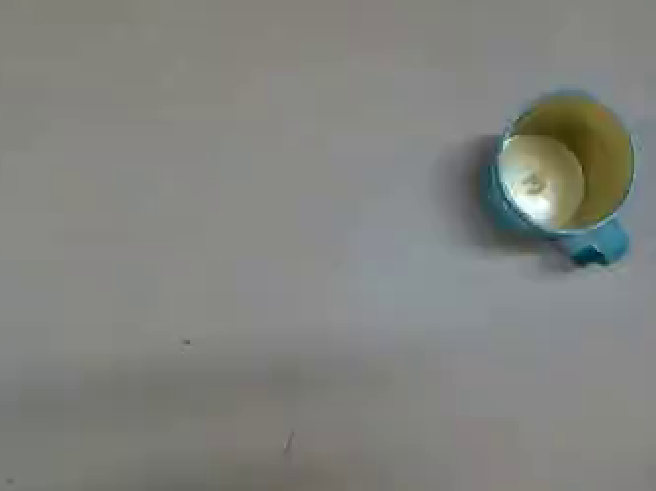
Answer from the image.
1. Where along the depth axis is the surface at (543, 28), counting from the camera?
0.530m
2. Judge whether the surface at (404, 190) lies more than 0.75m away from the camera. Reply YES or NO.
NO
3. Give me the range from the camera to the surface at (112, 22).
0.546m
4. What is the distance between the camera and the surface at (404, 331)?
0.517m
5. distance camera the surface at (73, 12)
0.548m
